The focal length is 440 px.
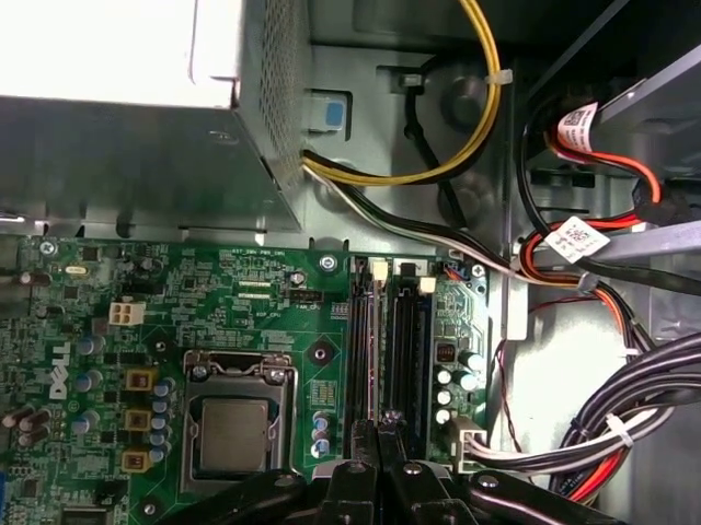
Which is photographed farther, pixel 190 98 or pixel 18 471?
pixel 18 471

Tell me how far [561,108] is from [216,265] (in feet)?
0.53

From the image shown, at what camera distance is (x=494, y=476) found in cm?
10.2

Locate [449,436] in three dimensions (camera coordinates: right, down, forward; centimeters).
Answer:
(4.5, 7.5, 19.2)

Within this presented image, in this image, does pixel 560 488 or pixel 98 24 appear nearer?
pixel 98 24

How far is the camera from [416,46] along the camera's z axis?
8.72 inches

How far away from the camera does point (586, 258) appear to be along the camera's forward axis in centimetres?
14.7

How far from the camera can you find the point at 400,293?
0.656 ft

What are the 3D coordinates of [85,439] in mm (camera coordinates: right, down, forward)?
(-123, 80, 200)

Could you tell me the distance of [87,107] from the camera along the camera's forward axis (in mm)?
70

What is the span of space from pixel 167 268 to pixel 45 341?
0.217 feet

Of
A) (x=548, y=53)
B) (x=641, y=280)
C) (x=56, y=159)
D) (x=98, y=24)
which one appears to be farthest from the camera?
(x=548, y=53)

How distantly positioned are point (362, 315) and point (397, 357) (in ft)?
0.08

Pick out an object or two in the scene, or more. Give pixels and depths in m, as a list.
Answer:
- processor socket (232, 429): 0.198 m
- power supply box (111, 67): 0.067 m
- black slot rails (408, 340): 0.198 m

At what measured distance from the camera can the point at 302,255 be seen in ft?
0.69

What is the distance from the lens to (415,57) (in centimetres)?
22.7

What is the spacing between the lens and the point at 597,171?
0.706 feet

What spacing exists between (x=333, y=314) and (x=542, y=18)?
0.535 feet
